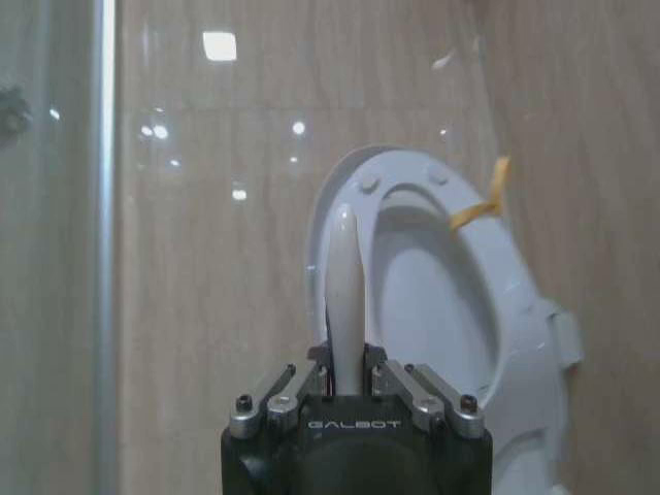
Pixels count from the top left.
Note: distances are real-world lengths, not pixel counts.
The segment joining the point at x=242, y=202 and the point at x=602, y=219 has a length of 0.841 meters.
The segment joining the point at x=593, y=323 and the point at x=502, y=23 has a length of 0.705 meters.
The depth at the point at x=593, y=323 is 0.785 meters.
